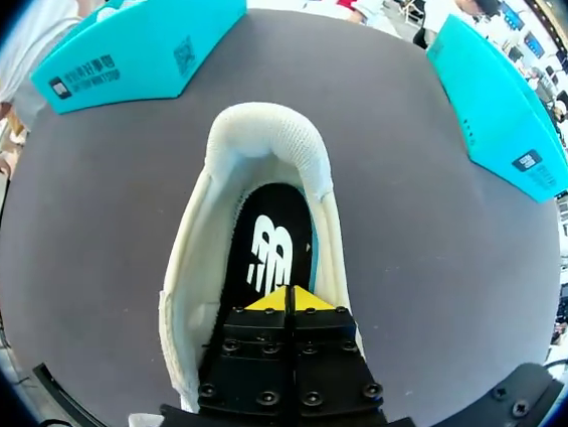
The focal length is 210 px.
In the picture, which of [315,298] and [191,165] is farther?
[191,165]

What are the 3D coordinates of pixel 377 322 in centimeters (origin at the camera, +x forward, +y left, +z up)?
(15.8, -8.2, -9.8)

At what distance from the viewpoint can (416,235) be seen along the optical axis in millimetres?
181

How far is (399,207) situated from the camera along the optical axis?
0.187 meters

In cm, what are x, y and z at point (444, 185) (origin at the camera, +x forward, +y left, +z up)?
(19.9, -19.2, 3.2)

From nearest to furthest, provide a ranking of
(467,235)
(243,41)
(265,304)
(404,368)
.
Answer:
(265,304) → (404,368) → (467,235) → (243,41)

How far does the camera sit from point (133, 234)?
0.548 feet

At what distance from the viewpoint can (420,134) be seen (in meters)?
0.217

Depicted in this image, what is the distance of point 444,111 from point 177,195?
0.391 m

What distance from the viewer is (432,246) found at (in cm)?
17.9

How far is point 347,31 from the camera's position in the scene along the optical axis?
0.281m

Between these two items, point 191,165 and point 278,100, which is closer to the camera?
point 191,165

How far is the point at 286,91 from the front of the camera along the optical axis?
0.719 feet

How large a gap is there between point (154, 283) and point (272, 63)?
29.2 centimetres

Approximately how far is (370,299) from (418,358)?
3.85 inches

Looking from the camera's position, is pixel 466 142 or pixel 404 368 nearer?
pixel 404 368

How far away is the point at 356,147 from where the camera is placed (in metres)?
0.203

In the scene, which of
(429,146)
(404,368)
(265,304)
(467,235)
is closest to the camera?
(265,304)

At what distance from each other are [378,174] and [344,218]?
0.201 feet

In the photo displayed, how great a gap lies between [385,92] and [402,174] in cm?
13.1

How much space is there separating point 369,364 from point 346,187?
0.169m

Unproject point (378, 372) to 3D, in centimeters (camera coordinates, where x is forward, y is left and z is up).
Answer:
(14.3, -8.7, -15.1)

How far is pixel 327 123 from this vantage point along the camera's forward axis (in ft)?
0.685
